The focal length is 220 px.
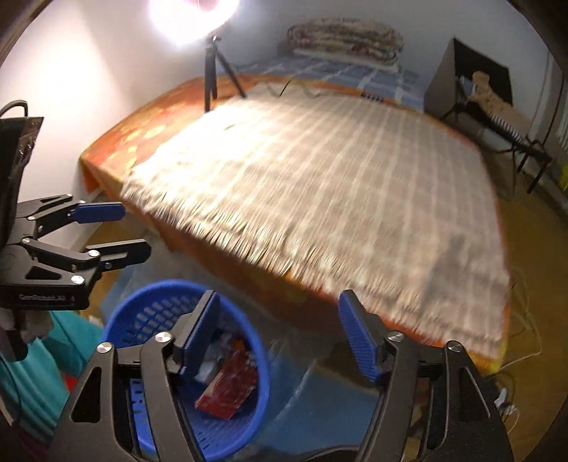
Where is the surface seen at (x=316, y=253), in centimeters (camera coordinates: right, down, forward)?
(3.9, 1.8, 23.1)

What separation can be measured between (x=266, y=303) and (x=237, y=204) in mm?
164

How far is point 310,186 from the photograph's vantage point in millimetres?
282

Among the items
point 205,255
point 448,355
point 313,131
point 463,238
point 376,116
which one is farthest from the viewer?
point 376,116

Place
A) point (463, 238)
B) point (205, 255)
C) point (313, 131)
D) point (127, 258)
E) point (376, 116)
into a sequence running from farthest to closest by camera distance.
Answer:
point (376, 116), point (313, 131), point (205, 255), point (463, 238), point (127, 258)

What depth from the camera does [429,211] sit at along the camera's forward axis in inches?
10.07

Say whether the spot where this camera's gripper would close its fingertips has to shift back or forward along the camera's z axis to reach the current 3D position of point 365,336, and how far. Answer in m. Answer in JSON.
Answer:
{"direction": "back", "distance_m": 0.055}

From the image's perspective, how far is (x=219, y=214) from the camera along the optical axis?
0.871 ft

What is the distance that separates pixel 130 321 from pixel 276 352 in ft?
1.018

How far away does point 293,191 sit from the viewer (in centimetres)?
28.2

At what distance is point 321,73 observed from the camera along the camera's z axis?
2.489ft

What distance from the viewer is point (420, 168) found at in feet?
1.021

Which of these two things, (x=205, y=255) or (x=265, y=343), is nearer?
(x=205, y=255)

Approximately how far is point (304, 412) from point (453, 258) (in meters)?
0.406

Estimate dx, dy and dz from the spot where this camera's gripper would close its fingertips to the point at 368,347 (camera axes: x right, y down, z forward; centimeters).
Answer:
(3.2, 0.5, -6.0)

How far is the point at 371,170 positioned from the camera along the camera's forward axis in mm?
302

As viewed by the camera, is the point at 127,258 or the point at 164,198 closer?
the point at 127,258

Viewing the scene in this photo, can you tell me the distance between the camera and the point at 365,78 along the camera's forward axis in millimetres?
749

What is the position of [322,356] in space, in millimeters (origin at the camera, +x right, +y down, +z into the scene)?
(96, 268, 429)

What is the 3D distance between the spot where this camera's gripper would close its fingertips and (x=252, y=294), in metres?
0.224

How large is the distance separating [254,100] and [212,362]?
2.003 ft

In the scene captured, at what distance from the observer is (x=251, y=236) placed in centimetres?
24.6

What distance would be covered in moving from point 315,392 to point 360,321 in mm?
420

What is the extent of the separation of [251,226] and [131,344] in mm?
285

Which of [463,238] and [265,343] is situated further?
[265,343]

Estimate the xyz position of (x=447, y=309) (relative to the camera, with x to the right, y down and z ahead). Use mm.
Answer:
(191, 84, 184)

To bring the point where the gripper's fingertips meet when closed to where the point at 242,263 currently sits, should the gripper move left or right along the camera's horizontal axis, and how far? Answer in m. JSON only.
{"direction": "left", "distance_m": 0.042}
